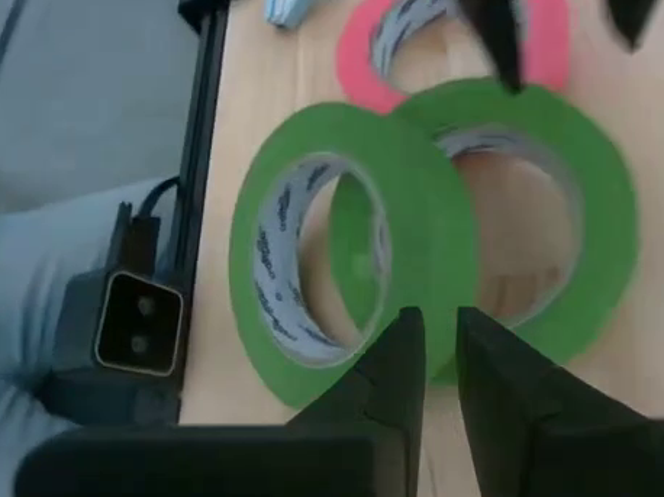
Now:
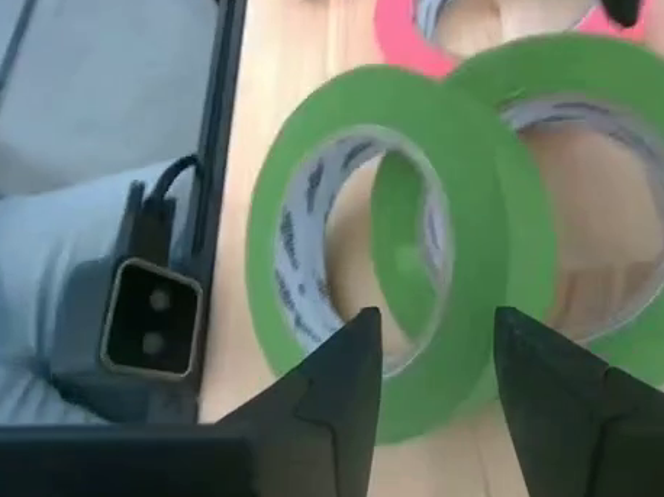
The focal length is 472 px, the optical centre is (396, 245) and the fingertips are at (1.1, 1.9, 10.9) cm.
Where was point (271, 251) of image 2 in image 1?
[251, 263]
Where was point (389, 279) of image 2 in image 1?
[347, 285]
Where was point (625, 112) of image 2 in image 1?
[536, 144]
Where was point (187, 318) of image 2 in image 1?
[170, 322]
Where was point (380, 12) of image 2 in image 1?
[340, 52]
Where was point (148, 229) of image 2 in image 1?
[135, 244]
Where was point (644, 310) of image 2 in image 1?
[551, 303]
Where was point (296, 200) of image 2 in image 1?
[270, 218]
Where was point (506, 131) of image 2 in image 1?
[442, 157]
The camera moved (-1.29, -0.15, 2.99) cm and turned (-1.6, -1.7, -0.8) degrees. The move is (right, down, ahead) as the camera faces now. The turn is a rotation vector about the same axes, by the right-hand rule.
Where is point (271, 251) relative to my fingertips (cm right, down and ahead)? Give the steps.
Same point in image 1: (251, 263)
Lens distortion: small
Corrected for the turn = (251, 263) rotated by (1.6, 1.7, 0.8) degrees = (266, 248)
Disparity in x = 266 - 271 = -5 px, too small to triangulate
Depth by eye: about 18.1 cm
Right of the camera = (x - centre x) * depth / focal length = (271 - 396) * 18.1 / 472 = -4.8 cm
Down from the camera = (y - centre y) * depth / focal length = (251 - 245) * 18.1 / 472 = 0.2 cm
Offset = (right, down, depth) - fingertips = (-4.8, 0.2, 18.1) - (1.1, 1.9, 10.9) = (-5.9, -1.7, 7.2) cm
Between the fingers? no
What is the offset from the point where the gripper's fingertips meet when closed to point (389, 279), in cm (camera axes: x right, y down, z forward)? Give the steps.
Same point in image 1: (347, 285)
Lens distortion: small
Corrected for the turn = (347, 285) rotated by (1.6, 1.7, 0.8) degrees = (361, 271)
Disparity in x = 361 - 389 = -28 px
Pixels from centre = 361 - 396 = -35 px
Depth = (focal length * move right - pixels from centre * move ahead) / disparity = (472 * (-1.29) - (-35) * 2.99) / (-28) = (-608.88 - (-104.65)) / (-28) = -504.23 / (-28) = 18.0 cm
Right of the camera = (x - centre x) * depth / focal length = (389 - 396) * 18.0 / 472 = -0.3 cm
Down from the camera = (y - centre y) * depth / focal length = (279 - 245) * 18.0 / 472 = 1.3 cm
Offset = (right, down, depth) - fingertips = (-0.3, 1.3, 18.0) - (1.1, 1.9, 10.9) = (-1.4, -0.6, 7.1) cm
Between the fingers? no
